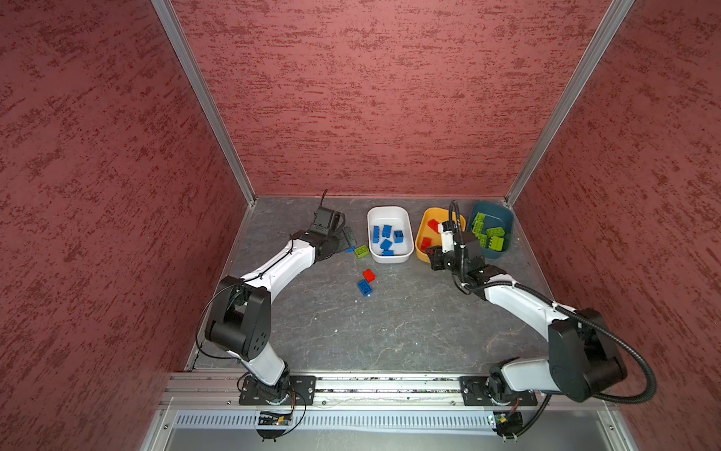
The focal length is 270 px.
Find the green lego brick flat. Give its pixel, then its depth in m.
(496, 231), 1.098 m
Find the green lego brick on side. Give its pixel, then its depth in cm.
(496, 243), 104.4 cm
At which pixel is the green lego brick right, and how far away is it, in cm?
(480, 220), 113.6 cm
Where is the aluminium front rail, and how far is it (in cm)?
(186, 390), 77.0 cm
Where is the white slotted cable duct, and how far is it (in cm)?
(450, 418), 72.0 cm
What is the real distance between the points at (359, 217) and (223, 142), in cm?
59.6
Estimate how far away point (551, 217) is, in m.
1.01
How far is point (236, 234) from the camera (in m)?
1.16
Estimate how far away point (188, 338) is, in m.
0.85
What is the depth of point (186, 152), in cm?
83.6
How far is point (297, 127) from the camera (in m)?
1.00
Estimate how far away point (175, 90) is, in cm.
78.9
